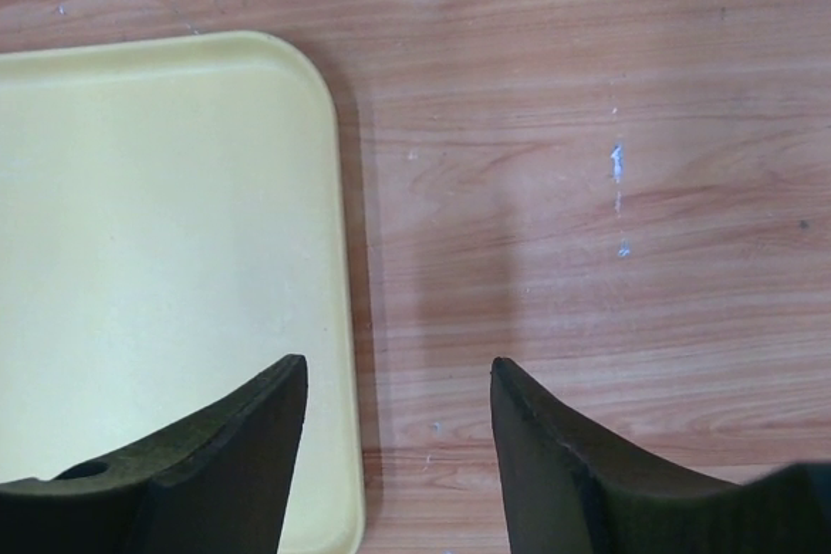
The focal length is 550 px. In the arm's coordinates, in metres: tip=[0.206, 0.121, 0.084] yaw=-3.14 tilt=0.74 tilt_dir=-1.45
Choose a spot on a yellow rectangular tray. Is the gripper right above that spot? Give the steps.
Yellow rectangular tray: pixel (142, 233)
Spot straight below the gripper: (423, 325)
Error right in the image ≈ -0.116 m
Error up in the image ≈ 0.036 m
Image right, in the arm's axes = (cos(yaw), sin(yaw)) = (cos(-3.14), sin(-3.14)) = (-1.000, -0.002)
Image up, in the arm's axes = (-sin(yaw), cos(yaw)) = (0.002, -1.000)
Move = error right · image right + error up · image up = -0.116 · (-1.000, -0.002) + 0.036 · (0.002, -1.000) = (0.116, -0.036) m
Goal = tip + move = (0.206, 0.121) + (0.116, -0.036) = (0.322, 0.085) m
Distance to move = √(0.116² + (-0.036)²) = 0.121 m
Lined up (within 0.02 m)? 0.121 ≥ 0.02, so no
